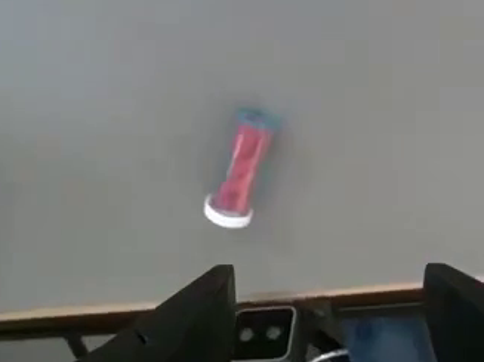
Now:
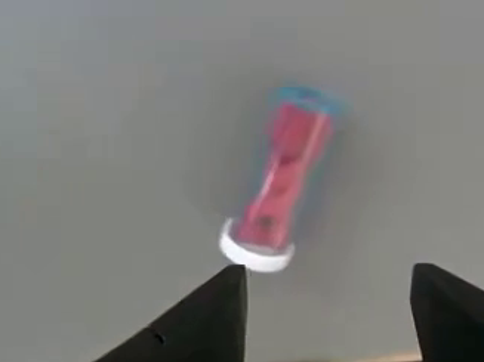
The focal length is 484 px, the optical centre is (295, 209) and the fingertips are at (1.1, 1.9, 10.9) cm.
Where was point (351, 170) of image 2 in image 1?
[288, 162]
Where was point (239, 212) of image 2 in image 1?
[213, 187]
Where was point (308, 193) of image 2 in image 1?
[260, 176]
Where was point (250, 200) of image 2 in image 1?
[221, 180]
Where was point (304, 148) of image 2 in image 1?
[254, 149]
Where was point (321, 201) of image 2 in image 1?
[271, 182]
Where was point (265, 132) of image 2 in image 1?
[230, 137]
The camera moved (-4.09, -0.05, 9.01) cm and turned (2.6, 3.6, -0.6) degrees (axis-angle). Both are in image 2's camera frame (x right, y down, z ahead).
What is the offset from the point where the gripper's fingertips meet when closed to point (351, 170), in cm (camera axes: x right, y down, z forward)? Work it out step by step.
Match in image 1: (288, 162)
Lens distortion: small
Without the rotation = (288, 162) rotated by (-2.6, -3.6, 0.6) degrees = (258, 184)
Parallax in x = 258 − 351 = -93 px
Pixels from centre = 258 − 295 = -37 px
Depth = (focal length × move right − pixels from centre × move ahead) ÷ parallax = (484 × (-4.09) − (-37) × 9.01) ÷ (-93) = (-1979.56 − (-333.37)) ÷ (-93) = -1646.19 ÷ (-93) = 17.7 cm
Right of the camera = (x − centre x) × depth ÷ focal length = (351 − 295) × 17.7 ÷ 484 = 2.0 cm
Down from the camera = (y − centre y) × depth ÷ focal length = (170 − 209) × 17.7 ÷ 484 = -1.4 cm
From the fingertips = (right, down, depth) − fingertips = (2.0, -1.4, 17.7) − (1.1, 1.9, 10.9) = (0.9, -3.3, 6.8) cm
Between the fingers? no
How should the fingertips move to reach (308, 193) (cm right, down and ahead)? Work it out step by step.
Match in image 1: (260, 176)
Lens distortion: small
Without the rotation = (260, 176) rotated by (-2.6, -3.6, 0.6) degrees = (230, 197)
Parallax in x = 230 − 308 = -78 px
Pixels from centre = 230 − 295 = -65 px
Depth = (focal length × move right − pixels from centre × move ahead) ÷ parallax = (484 × (-4.09) − (-65) × 9.01) ÷ (-78) = (-1979.56 − (-585.65)) ÷ (-78) = -1393.91 ÷ (-78) = 17.9 cm
Right of the camera = (x − centre x) × depth ÷ focal length = (308 − 295) × 17.9 ÷ 484 = 0.5 cm
Down from the camera = (y − centre y) × depth ÷ focal length = (193 − 209) × 17.9 ÷ 484 = -0.6 cm
From the fingertips = (right, down, depth) − fingertips = (0.5, -0.6, 17.9) − (1.1, 1.9, 10.9) = (-0.6, -2.5, 7.0) cm
Between the fingers? no
